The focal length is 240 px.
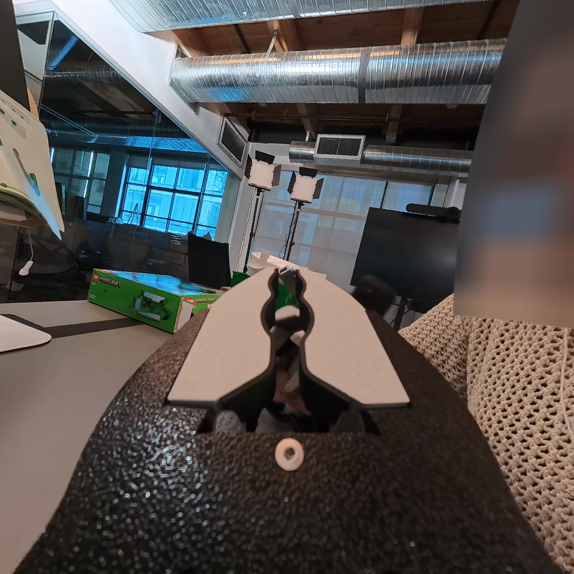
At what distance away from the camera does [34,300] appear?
2.350 meters

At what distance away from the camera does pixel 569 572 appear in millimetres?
169

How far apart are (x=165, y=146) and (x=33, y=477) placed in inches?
214.99

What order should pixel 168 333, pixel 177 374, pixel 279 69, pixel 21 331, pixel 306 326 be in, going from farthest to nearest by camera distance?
pixel 279 69, pixel 168 333, pixel 21 331, pixel 306 326, pixel 177 374

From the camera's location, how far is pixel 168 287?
525mm

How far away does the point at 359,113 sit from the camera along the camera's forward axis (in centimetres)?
344.7

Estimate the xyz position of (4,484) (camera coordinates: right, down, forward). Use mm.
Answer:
(-176, 123, 150)

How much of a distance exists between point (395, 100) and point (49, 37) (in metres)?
3.017

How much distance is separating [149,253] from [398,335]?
13.642ft

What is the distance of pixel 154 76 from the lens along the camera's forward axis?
8.401 feet

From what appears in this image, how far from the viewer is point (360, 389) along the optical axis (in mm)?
66

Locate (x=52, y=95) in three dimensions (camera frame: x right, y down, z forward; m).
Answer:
(-3.557, -2.912, 3.657)

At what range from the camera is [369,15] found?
2311 mm

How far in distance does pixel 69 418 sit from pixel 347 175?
4806 mm

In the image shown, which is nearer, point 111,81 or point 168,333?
point 168,333

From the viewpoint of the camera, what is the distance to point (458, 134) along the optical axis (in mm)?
3453

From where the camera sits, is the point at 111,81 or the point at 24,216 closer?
the point at 24,216

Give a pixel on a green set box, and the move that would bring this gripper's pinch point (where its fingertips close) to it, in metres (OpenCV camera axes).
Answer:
(136, 298), offset (-0.312, 0.032, 0.355)
